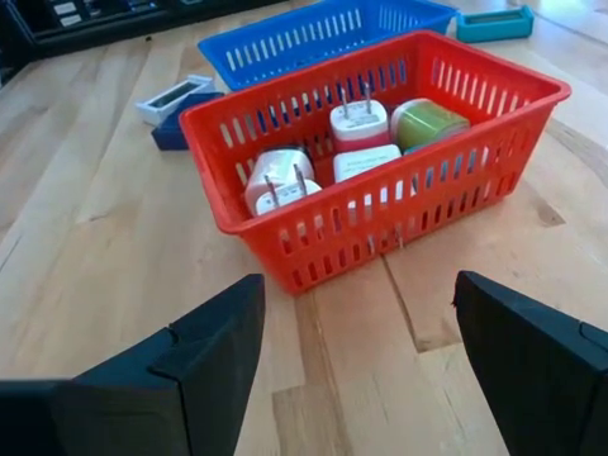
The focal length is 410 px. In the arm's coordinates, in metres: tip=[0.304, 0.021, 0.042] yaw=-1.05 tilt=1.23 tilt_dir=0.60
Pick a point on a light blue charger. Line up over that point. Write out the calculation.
Light blue charger: at (493, 25)
Going straight down, the gripper lands at: (395, 400)
Gap right in the image ≈ 0.123 m
Gap up in the image ≈ 0.307 m
Image right, in the arm's axes = (cos(yaw), sin(yaw)) = (cos(-1.05), sin(-1.05)) = (0.498, -0.867)
Image up, in the arm's axes = (-sin(yaw), cos(yaw)) = (0.867, 0.498)
Move = gap right · image right + gap up · image up = 0.123 · (0.498, -0.867) + 0.307 · (0.867, 0.498) = (0.327, 0.046) m
New position = tip + move = (0.304, 0.021) + (0.327, 0.046) = (0.631, 0.067) m
Length of the move = √(0.327² + 0.046²) = 0.330 m
Already lined up (within 0.02 m)? 0.330 ≥ 0.02, so no
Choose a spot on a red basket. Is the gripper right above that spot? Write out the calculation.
Red basket: at (316, 238)
Going straight down, the gripper lands at: (395, 400)
Gap right in the image ≈ -0.021 m
Gap up in the image ≈ 0.049 m
Image right, in the arm's axes = (cos(yaw), sin(yaw)) = (cos(-1.05), sin(-1.05)) = (0.498, -0.867)
Image up, in the arm's axes = (-sin(yaw), cos(yaw)) = (0.867, 0.498)
Move = gap right · image right + gap up · image up = -0.021 · (0.498, -0.867) + 0.049 · (0.867, 0.498) = (0.032, 0.043) m
New position = tip + move = (0.304, 0.021) + (0.032, 0.043) = (0.336, 0.064) m
Length of the move = √(0.032² + 0.043²) = 0.054 m
Lined up (within 0.02 m)? 0.054 ≥ 0.02, so no
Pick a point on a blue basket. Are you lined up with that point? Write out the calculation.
Blue basket: at (253, 52)
Going straight down, the gripper lands at: (395, 400)
Gap right in the image ≈ -0.074 m
Gap up in the image ≈ 0.264 m
Image right, in the arm's axes = (cos(yaw), sin(yaw)) = (cos(-1.05), sin(-1.05)) = (0.498, -0.867)
Image up, in the arm's axes = (-sin(yaw), cos(yaw)) = (0.867, 0.498)
Move = gap right · image right + gap up · image up = -0.074 · (0.498, -0.867) + 0.264 · (0.867, 0.498) = (0.192, 0.196) m
New position = tip + move = (0.304, 0.021) + (0.192, 0.196) = (0.496, 0.217) m
Length of the move = √(0.192² + 0.196²) = 0.274 m
Lined up (within 0.02 m)? 0.274 ≥ 0.02, so no
